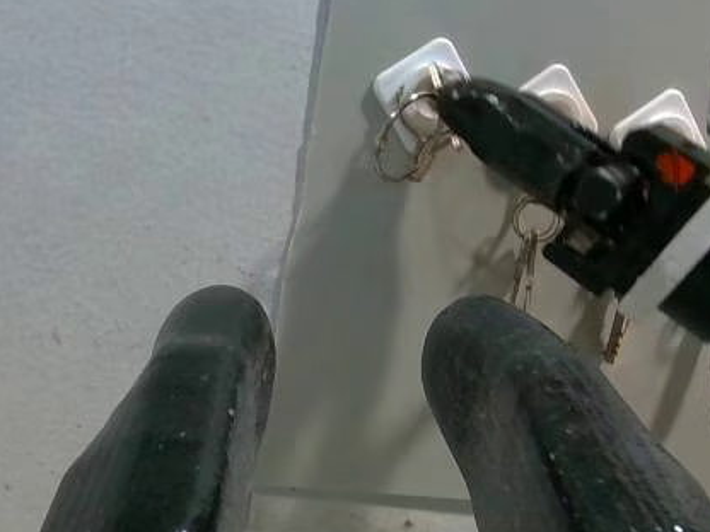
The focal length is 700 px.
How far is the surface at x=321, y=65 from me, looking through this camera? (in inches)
Roughly 12.3 in.

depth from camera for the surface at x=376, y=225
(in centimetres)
Approximately 33.2 cm.

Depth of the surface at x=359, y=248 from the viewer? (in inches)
Roughly 13.1 in.

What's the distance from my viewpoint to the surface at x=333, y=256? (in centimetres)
About 33.1 cm from the camera.

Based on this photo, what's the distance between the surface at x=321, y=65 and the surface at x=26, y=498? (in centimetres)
Close to 24.9 cm.

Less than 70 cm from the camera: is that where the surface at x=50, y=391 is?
Yes

